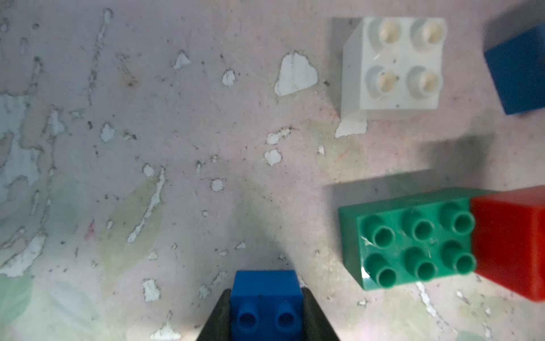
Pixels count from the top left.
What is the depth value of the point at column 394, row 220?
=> 0.080 meters
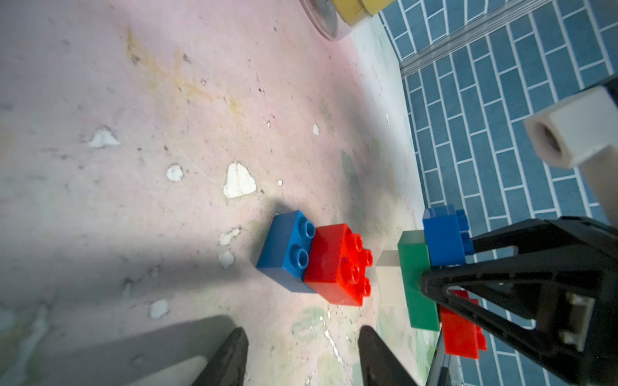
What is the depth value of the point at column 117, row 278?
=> 0.068 meters
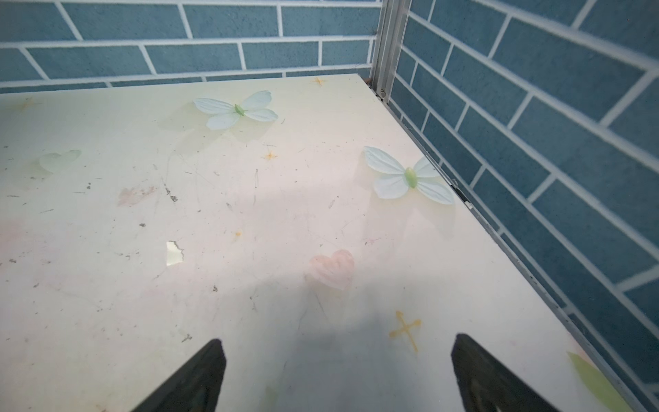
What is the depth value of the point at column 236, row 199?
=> 0.228 meters
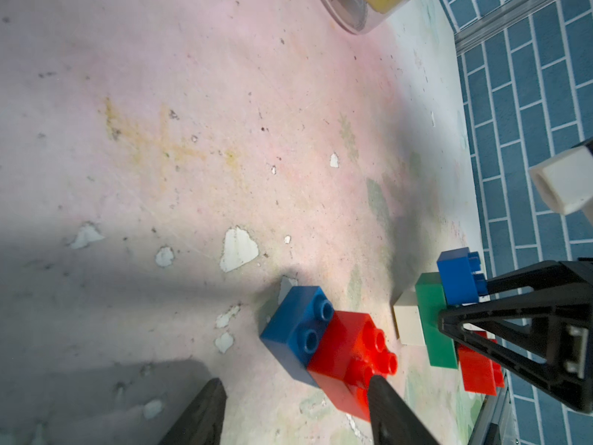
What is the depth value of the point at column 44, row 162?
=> 0.071 meters
